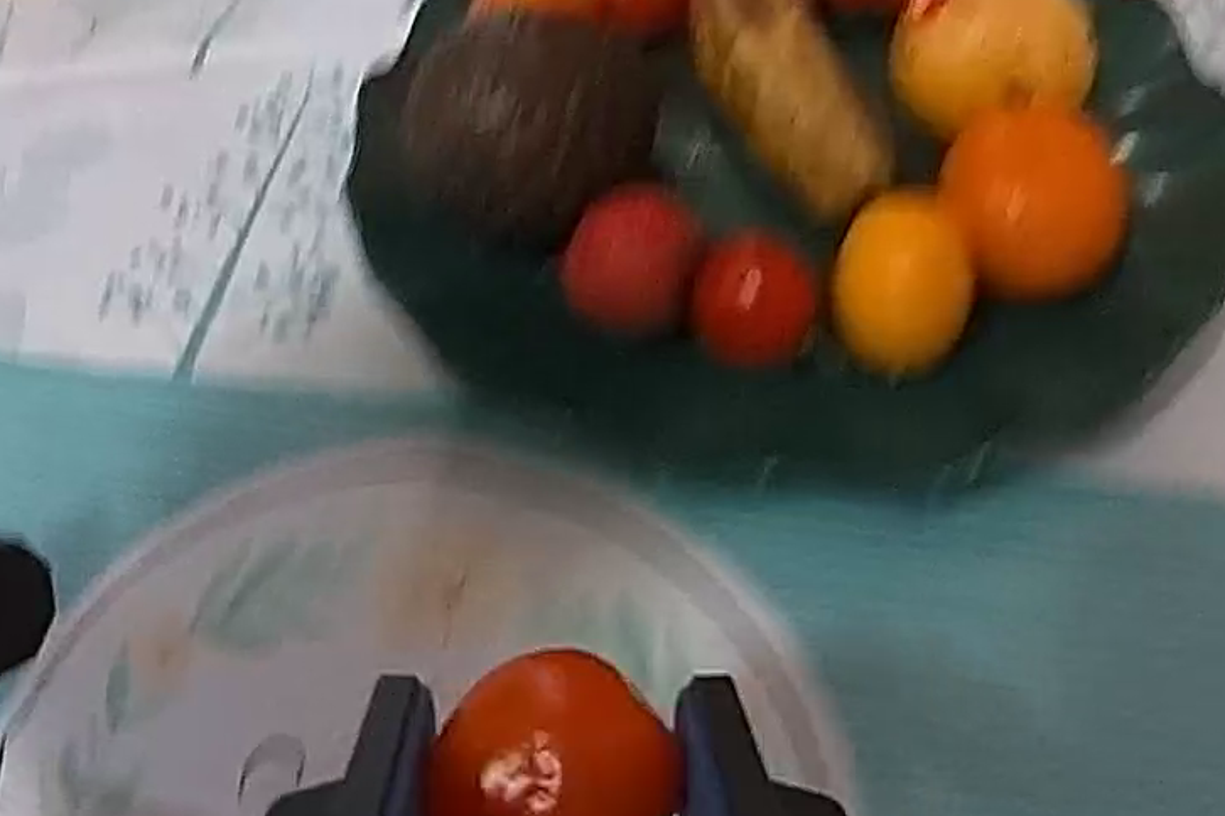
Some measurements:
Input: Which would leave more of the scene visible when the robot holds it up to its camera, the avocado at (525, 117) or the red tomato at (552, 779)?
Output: the red tomato
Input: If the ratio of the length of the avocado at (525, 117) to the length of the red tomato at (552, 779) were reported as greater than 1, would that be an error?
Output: no
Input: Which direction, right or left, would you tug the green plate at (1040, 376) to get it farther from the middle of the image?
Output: right
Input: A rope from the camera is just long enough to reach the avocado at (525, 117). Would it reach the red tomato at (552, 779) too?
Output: yes
